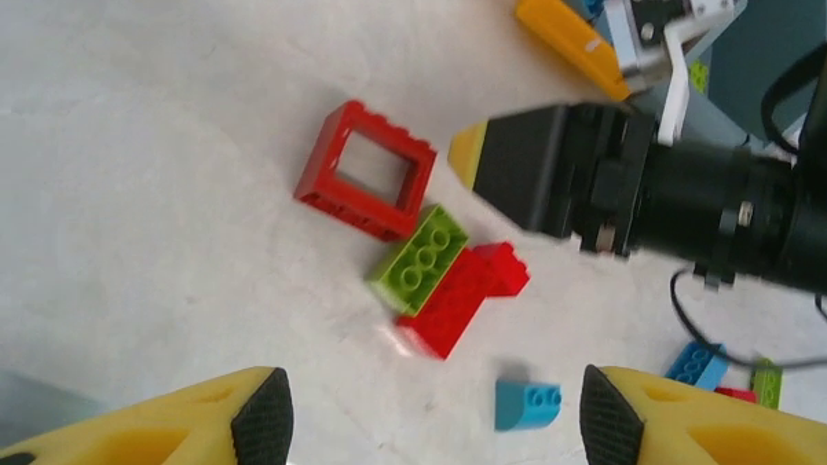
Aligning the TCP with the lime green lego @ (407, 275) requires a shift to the left.
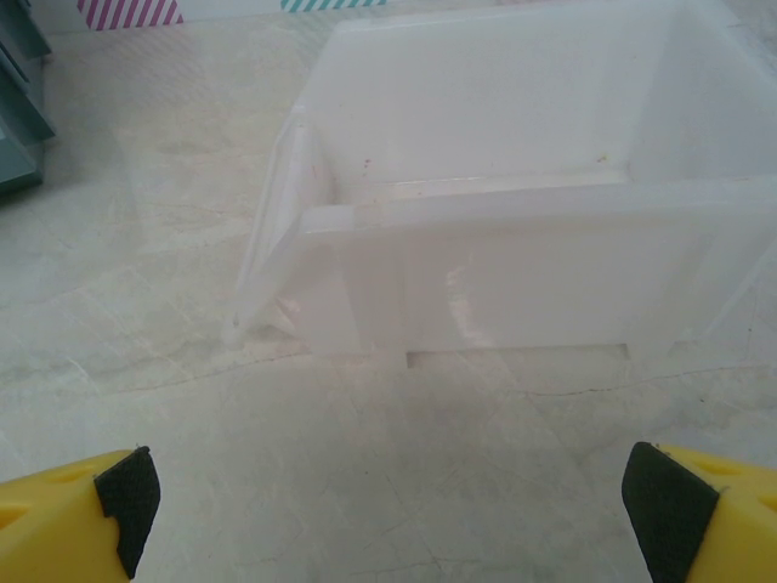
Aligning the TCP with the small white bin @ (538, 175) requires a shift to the right.
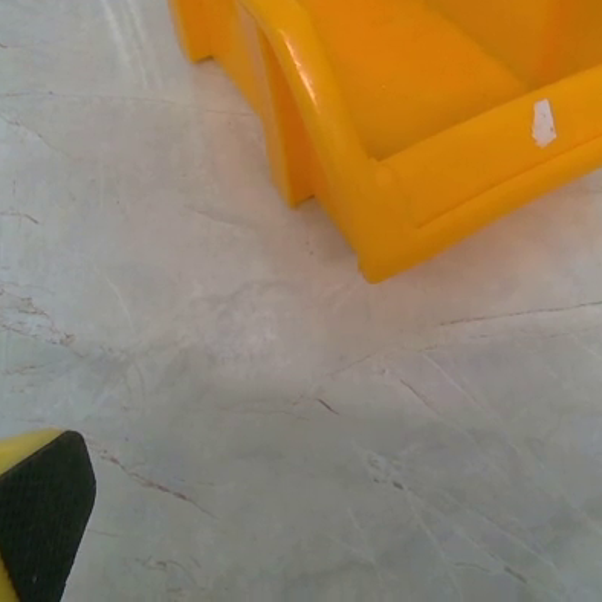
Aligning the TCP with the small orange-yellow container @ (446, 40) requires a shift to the right.
